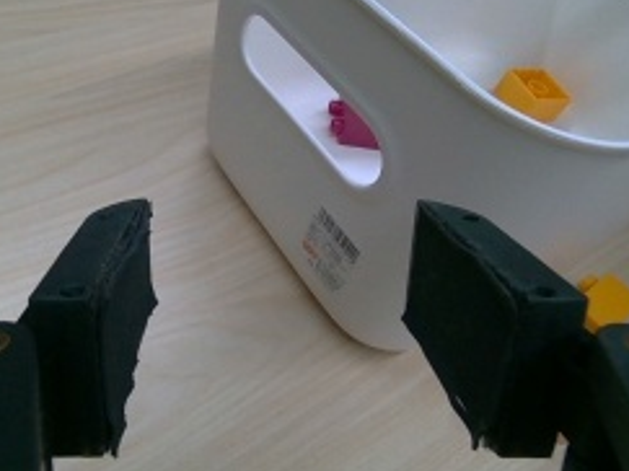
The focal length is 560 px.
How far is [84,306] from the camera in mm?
69

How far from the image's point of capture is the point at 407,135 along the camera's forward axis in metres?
0.172

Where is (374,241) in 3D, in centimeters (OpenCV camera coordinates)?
(2.0, 0.2, 20.7)

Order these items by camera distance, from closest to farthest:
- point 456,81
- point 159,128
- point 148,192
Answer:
point 456,81 < point 148,192 < point 159,128

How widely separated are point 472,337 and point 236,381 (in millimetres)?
171

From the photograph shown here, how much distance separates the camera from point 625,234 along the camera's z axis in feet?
1.174

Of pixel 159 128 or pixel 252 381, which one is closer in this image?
pixel 252 381

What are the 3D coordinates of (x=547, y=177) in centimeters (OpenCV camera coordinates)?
(6.0, -1.5, 15.7)

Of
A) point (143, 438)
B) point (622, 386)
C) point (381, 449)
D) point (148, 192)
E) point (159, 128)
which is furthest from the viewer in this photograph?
point (159, 128)

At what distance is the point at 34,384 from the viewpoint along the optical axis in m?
0.059

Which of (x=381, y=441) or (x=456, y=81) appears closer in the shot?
(x=456, y=81)

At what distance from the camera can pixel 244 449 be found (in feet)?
0.738

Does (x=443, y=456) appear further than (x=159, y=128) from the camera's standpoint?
No

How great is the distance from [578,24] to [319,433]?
0.303 metres

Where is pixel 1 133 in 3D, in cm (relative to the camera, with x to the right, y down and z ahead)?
(-16.9, -5.5, 28.1)

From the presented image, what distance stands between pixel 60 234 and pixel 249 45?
12.6 cm

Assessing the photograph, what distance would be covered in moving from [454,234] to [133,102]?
10.74 inches

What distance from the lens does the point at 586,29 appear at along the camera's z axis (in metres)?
0.372

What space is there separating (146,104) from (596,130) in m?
0.286

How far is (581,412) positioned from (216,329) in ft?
0.637

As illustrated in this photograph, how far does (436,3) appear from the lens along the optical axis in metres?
0.367

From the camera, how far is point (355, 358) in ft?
0.859

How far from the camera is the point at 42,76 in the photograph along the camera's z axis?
31.3 centimetres
